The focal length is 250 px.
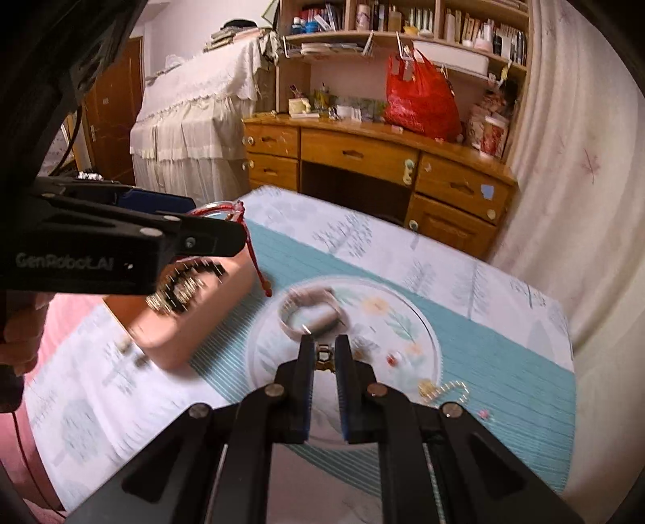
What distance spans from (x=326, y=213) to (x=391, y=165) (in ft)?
1.690

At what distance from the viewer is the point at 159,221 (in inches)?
2.99

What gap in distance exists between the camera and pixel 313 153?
92.6 cm

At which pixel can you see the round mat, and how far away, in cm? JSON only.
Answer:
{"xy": [419, 323], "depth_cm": 26.7}

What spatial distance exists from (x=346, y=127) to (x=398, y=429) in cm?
94.5

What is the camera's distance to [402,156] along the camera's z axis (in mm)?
747

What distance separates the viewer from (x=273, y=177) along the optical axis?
110.4cm

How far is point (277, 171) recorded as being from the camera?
1072 millimetres

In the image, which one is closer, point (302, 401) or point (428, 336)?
point (302, 401)

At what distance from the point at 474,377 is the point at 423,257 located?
195 millimetres

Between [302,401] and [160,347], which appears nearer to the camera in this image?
[302,401]

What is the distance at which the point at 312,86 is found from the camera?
3.876 feet

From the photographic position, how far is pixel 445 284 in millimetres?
314

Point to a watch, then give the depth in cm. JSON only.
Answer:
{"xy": [311, 312], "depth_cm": 27.5}

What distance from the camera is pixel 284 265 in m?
0.329

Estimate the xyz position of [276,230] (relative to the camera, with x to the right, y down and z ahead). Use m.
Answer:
(-0.076, -0.076, 0.388)

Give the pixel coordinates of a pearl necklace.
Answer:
(450,391)

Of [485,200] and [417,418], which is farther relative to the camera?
[485,200]

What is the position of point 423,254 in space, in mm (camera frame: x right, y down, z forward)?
(155, -36, 360)

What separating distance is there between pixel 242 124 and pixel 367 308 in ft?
4.146
